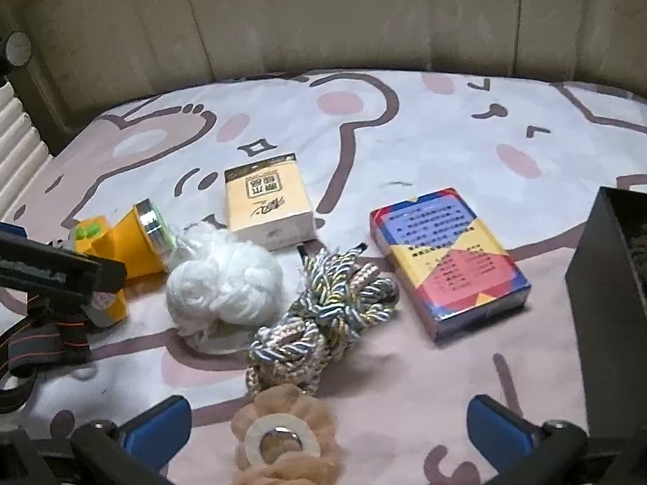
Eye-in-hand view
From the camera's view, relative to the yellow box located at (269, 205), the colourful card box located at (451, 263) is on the right.
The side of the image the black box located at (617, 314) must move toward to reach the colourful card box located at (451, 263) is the left.
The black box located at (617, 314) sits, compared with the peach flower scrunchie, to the right in the photo.
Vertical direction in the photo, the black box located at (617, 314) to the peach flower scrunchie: down.
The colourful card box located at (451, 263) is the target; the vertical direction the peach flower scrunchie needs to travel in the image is up.
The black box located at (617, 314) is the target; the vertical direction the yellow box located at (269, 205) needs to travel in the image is down.
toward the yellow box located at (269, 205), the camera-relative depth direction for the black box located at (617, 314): farther
